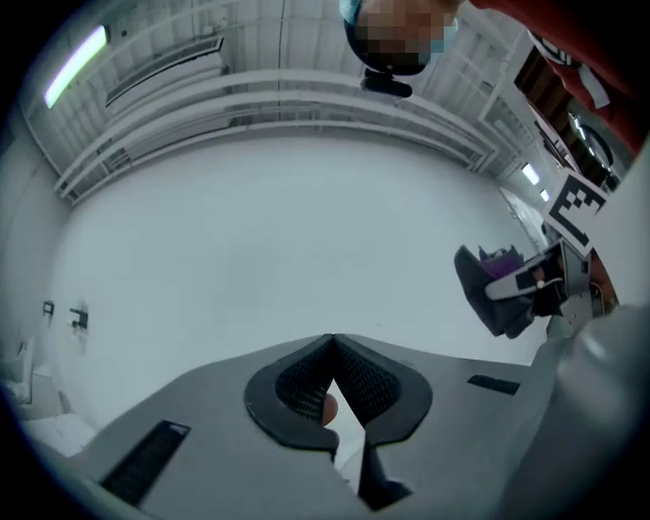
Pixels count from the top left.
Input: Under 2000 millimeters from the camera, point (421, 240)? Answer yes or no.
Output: Yes
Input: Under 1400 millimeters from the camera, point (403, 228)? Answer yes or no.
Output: Yes
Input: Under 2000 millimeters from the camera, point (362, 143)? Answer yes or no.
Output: Yes
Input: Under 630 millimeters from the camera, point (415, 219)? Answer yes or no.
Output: No
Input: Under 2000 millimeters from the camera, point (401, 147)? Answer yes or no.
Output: Yes
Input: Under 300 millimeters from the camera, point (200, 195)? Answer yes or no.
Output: No
